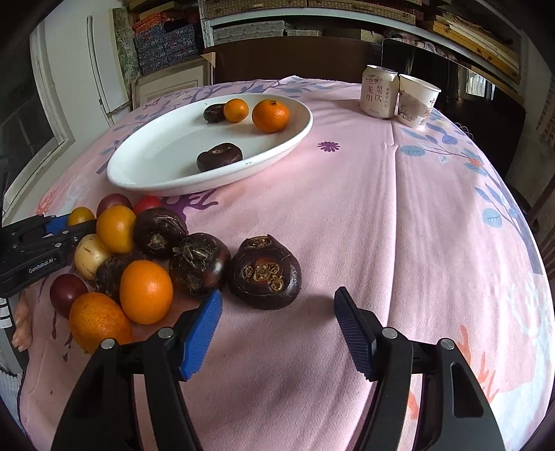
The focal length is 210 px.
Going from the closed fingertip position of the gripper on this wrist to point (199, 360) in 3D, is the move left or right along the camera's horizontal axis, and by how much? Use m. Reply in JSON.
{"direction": "left", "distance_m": 0.034}

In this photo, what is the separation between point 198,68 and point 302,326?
1.296m

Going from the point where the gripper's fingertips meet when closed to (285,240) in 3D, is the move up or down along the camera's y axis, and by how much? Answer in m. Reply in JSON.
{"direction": "up", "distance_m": 0.034}

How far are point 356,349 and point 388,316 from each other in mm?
45

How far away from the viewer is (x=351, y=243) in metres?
0.146

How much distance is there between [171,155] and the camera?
230 mm

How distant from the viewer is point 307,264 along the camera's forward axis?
13.9cm

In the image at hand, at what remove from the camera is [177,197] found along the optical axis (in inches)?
7.38

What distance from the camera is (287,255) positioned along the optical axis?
12.4 centimetres

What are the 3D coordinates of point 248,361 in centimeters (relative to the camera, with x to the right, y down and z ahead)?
(-1.6, 6.9, 10.3)

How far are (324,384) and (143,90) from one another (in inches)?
63.13

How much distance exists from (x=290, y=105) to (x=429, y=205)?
0.693ft

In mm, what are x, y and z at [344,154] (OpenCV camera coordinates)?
(73, -91, 217)

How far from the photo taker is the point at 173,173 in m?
0.203

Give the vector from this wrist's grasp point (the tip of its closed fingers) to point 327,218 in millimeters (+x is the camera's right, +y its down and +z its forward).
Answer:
(37, -51, 33)

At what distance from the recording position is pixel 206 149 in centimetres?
23.0

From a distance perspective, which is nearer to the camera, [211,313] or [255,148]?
[211,313]

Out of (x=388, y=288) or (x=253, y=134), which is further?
(x=253, y=134)

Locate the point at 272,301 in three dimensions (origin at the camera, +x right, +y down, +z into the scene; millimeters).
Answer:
(-3, 35, 113)

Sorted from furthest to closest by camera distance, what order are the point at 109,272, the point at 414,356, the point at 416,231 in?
the point at 416,231, the point at 109,272, the point at 414,356

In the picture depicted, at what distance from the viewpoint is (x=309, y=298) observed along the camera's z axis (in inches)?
4.88

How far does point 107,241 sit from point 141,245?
0.031 meters

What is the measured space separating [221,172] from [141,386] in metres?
0.158

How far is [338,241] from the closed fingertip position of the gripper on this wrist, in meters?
0.056

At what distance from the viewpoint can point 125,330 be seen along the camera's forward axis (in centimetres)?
9.5

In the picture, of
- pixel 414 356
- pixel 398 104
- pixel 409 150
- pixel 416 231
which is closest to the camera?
pixel 414 356

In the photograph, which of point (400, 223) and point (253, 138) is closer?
point (400, 223)
